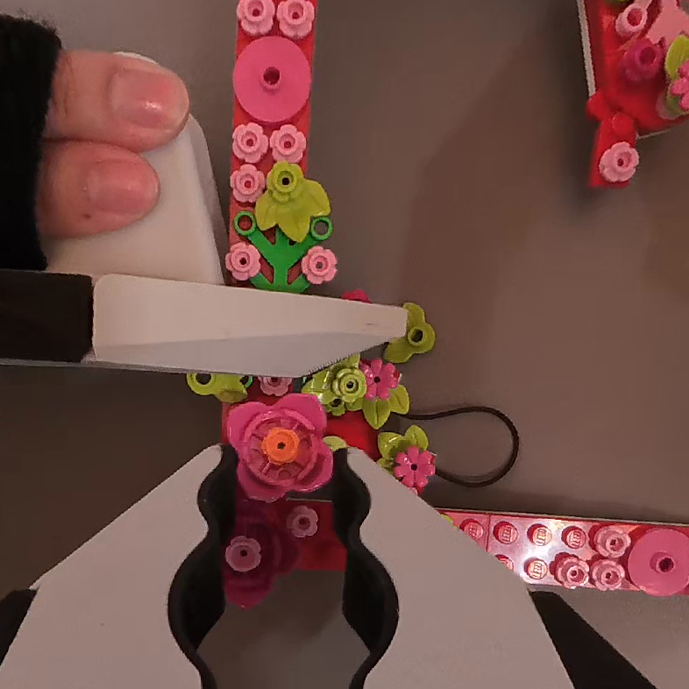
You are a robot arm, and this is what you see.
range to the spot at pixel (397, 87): 19.9 cm
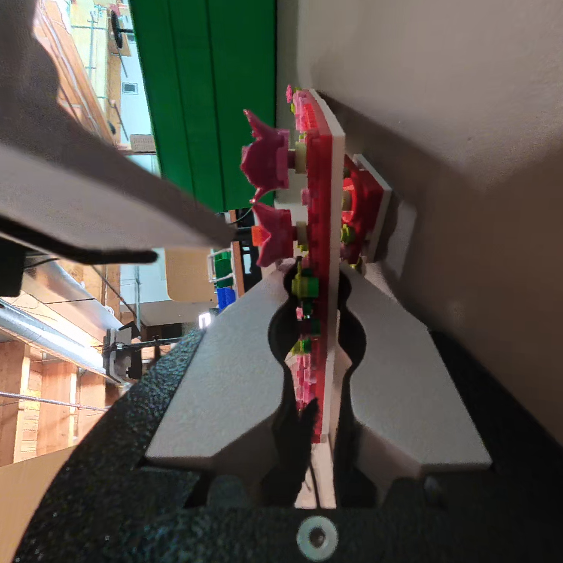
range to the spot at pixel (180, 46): 27.4 cm
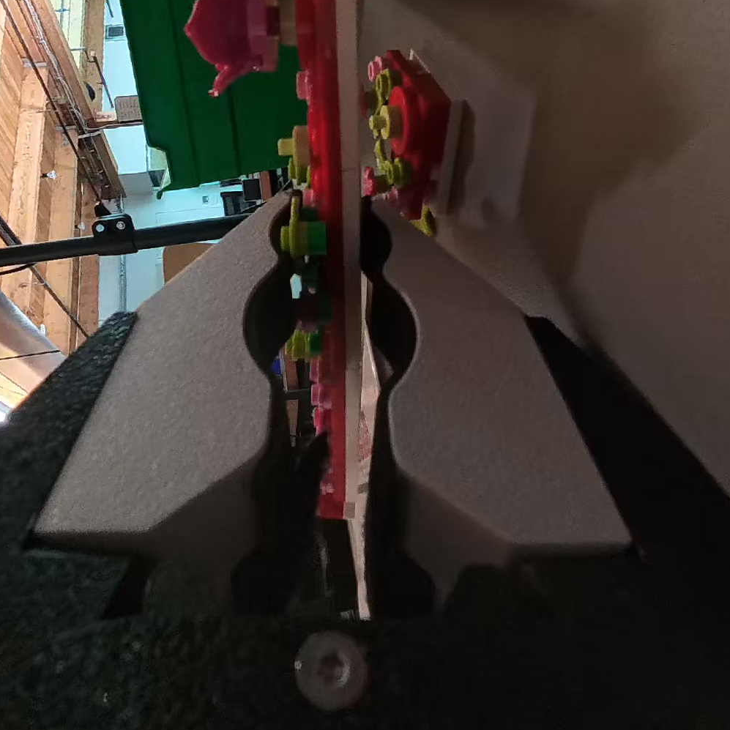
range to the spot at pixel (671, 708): 5.5 cm
